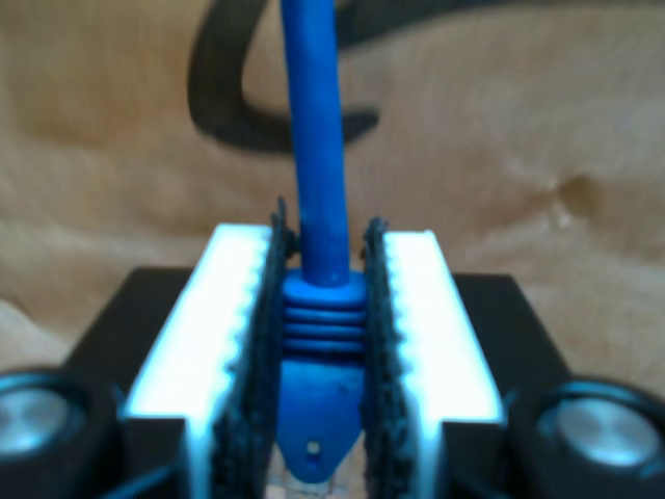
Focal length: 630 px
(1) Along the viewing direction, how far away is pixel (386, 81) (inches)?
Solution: About 7.1 inches from the camera.
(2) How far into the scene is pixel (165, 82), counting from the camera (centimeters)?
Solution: It's about 17.8 centimeters away.
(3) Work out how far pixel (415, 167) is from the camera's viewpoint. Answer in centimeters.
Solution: About 18.8 centimeters from the camera.
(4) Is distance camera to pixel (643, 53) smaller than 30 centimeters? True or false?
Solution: True
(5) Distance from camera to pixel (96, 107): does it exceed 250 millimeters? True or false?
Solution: False
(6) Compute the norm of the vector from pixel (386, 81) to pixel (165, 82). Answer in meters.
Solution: They're about 0.062 meters apart.
